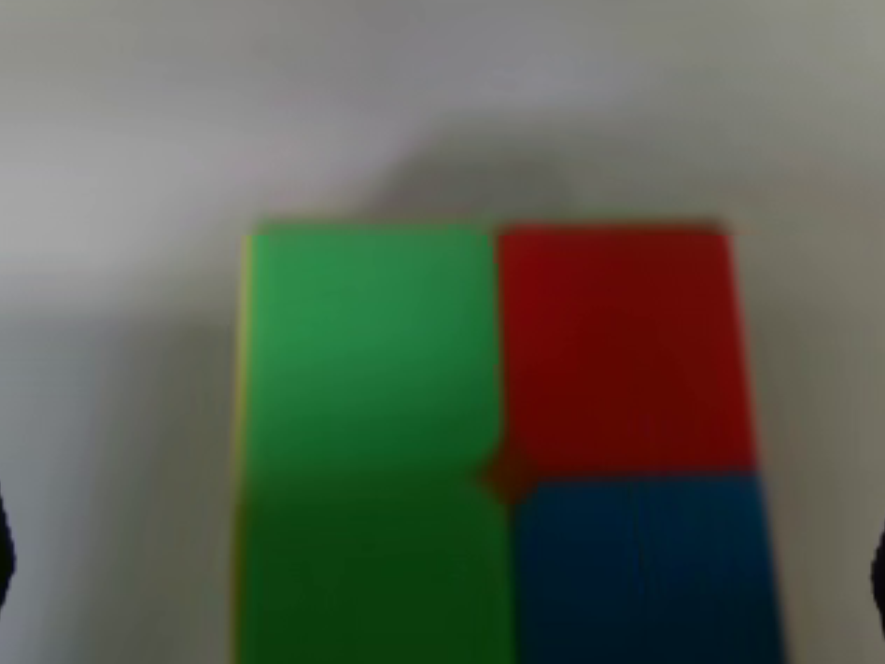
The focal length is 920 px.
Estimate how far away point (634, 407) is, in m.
0.09
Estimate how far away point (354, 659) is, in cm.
8.1
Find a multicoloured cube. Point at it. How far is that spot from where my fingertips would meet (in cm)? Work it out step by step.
Where the fingertips would meet: at (446, 492), depth ≈ 9.9 cm
Multicoloured cube: at (508, 550), depth ≈ 8.5 cm
Forward = object depth - fingertip depth = 8.5 - 9.9 = -1.4 cm
Right of the fingertips ≈ 0.6 cm
Down from the fingertips ≈ 0.1 cm
Total distance = √(forward² + right² + down²) = √((-1.4)² + 0.6² + 0.1²) = 1.5 cm
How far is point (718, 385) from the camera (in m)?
0.09
